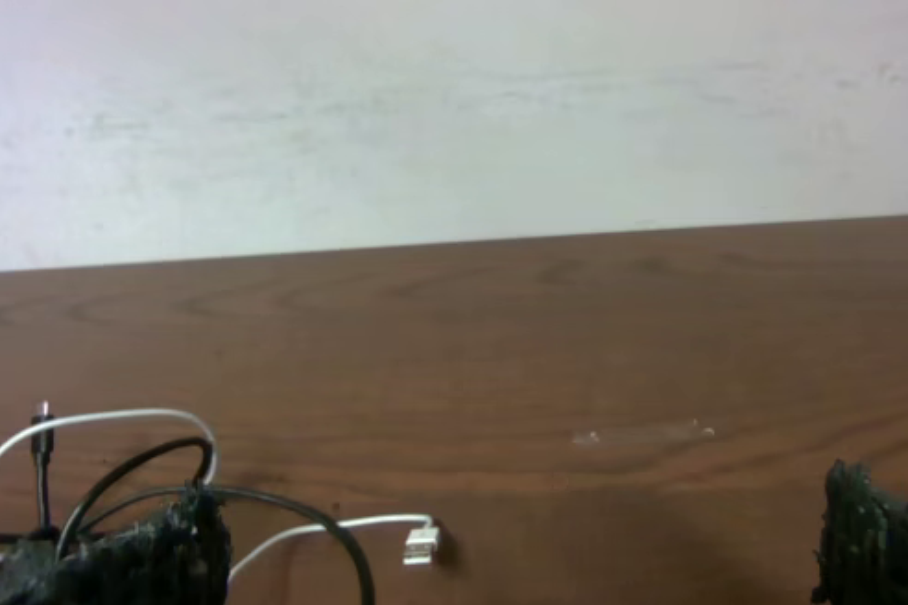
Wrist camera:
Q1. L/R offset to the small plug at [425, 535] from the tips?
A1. 4.5 centimetres to the left

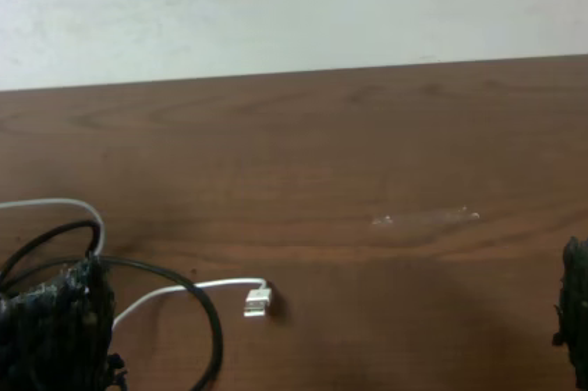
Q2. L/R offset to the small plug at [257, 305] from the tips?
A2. 4.7 centimetres to the left

